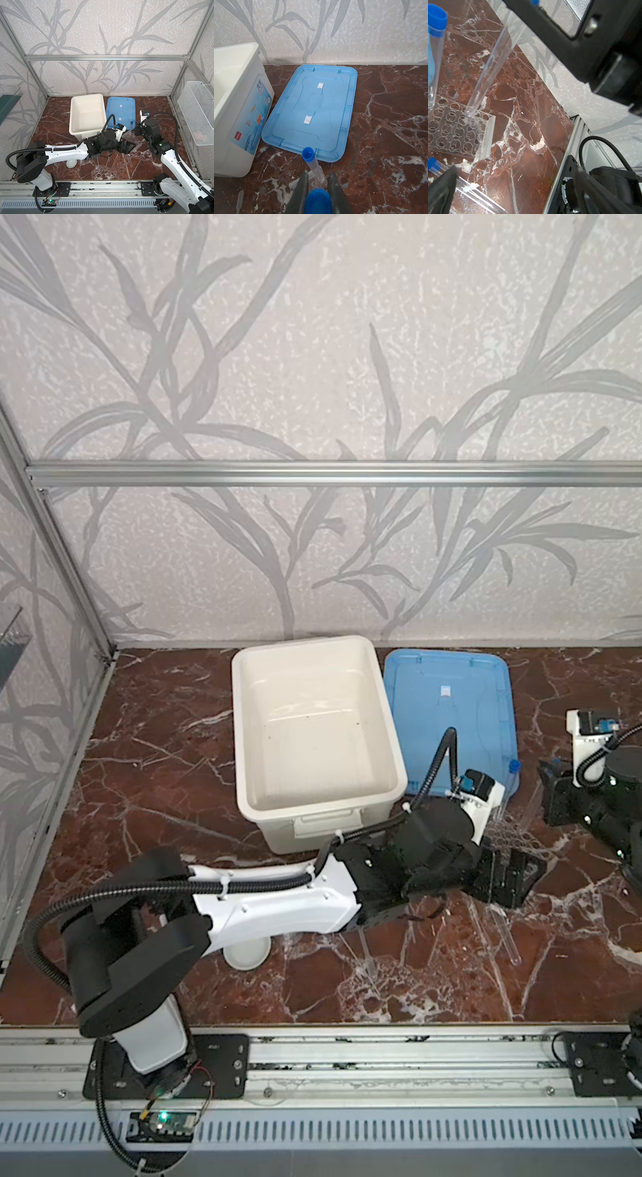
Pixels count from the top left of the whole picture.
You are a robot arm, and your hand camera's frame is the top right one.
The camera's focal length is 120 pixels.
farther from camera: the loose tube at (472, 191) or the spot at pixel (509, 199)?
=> the spot at pixel (509, 199)
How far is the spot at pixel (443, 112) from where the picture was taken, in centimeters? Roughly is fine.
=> 19 centimeters
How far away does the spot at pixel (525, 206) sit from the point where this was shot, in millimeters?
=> 242 millimeters
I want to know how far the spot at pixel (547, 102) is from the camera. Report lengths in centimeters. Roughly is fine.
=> 45 centimeters
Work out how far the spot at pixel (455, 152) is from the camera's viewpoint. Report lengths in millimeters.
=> 187 millimeters
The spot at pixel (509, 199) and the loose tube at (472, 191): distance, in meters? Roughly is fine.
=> 0.08 meters
